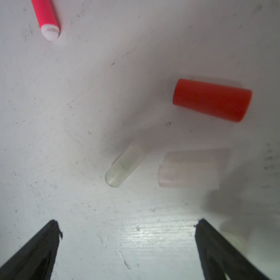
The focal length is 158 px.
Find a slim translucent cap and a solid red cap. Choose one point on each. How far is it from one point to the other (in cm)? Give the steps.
Slim translucent cap: at (124, 166), depth ≈ 13.1 cm
Solid red cap: at (213, 99), depth ≈ 8.6 cm
Gap in the image plane ≈ 6.5 cm
Depth gap = 13.1 - 8.6 = 4.5 cm
Distance = √(gap in the image plane² + depth gap²) = √(6.5² + 4.5²) = 7.9 cm
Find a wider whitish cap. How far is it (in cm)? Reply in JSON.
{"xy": [190, 169], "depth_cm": 10.8}
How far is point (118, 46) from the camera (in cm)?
12.2
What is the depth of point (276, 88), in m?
0.084
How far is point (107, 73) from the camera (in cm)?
12.9
